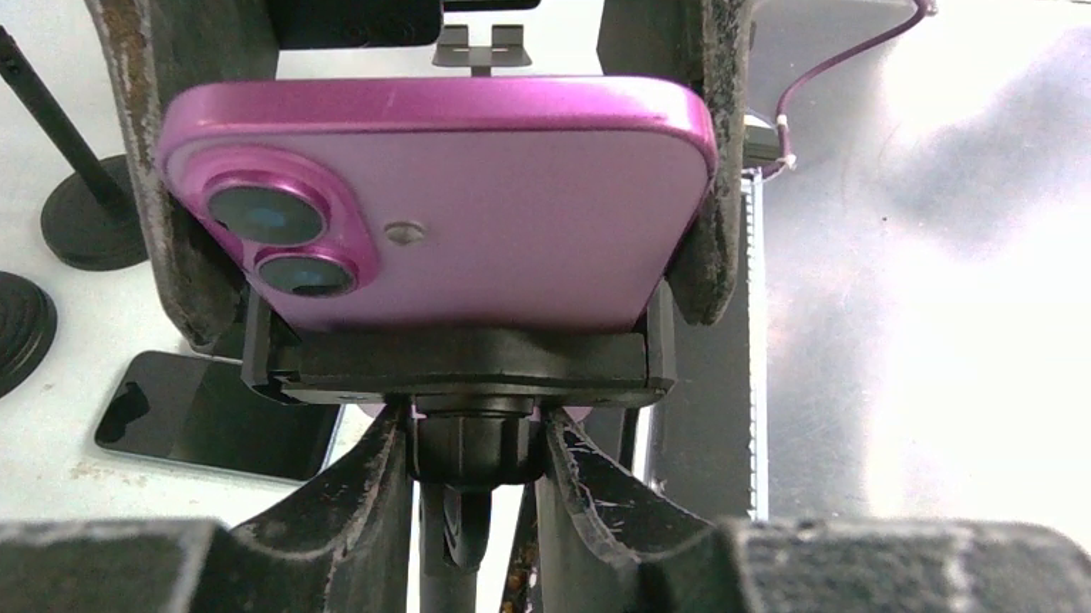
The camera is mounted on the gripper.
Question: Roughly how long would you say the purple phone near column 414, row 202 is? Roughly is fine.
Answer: It measures roughly 7 cm.

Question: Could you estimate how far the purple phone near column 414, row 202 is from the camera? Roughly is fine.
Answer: Around 8 cm.

